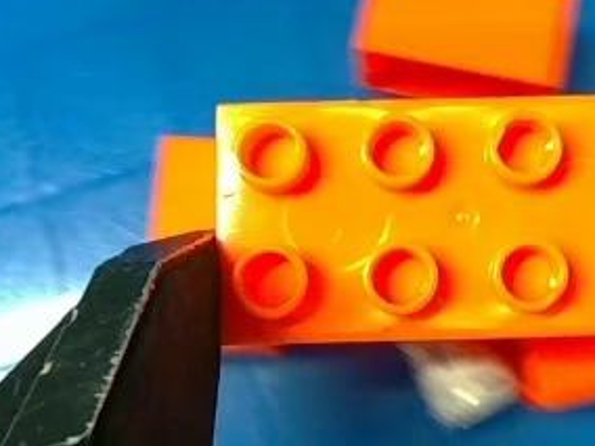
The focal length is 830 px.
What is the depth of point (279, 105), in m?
0.100
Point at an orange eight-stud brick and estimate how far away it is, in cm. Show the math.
Pixel: (466, 218)
Edges: (459, 96), (462, 337)
Size in pixels = sqrt((462 - 459)^2 + (337 - 96)^2) = 241 px
True size ≈ 2.9 cm
Depth = focal length * true size / size in pixels = 830 * 2.9 / 241 = 10.0 cm
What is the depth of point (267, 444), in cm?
11.7
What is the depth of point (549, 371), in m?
0.110
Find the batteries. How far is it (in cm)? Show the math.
Pixel: (457, 384)
Edges: (420, 395), (495, 358)
Size in pixels = sqrt((495 - 420)^2 + (395 - 358)^2) = 84 px
True size ≈ 1.2 cm
Depth = focal length * true size / size in pixels = 830 * 1.2 / 84 = 11.9 cm
